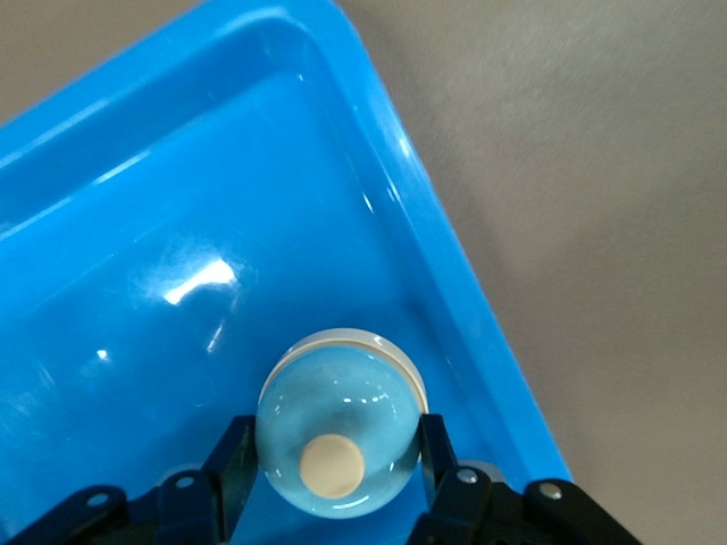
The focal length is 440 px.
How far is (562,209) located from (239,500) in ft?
0.543

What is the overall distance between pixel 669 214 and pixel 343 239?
0.455 ft

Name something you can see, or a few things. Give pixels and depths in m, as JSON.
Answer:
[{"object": "blue bell", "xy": [337, 426], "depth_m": 0.130}]

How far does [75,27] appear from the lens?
0.194 meters

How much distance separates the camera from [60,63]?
0.196 m

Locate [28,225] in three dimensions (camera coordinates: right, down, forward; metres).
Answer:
(-0.157, -0.023, 0.203)

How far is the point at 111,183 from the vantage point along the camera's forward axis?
198 millimetres

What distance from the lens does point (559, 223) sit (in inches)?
7.39

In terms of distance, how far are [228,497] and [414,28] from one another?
0.609 feet

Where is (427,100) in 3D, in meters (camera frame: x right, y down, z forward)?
(0.026, -0.074, 0.185)

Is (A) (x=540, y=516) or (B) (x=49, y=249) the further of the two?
(B) (x=49, y=249)

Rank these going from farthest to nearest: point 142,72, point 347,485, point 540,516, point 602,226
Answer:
point 602,226 > point 142,72 > point 347,485 > point 540,516

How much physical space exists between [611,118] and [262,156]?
0.484 feet

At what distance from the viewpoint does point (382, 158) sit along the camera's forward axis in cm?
15.5

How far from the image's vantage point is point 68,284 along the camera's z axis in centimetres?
20.5

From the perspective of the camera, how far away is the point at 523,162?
0.609ft

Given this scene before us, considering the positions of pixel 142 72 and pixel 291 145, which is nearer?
pixel 142 72

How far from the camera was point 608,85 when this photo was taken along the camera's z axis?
179 millimetres
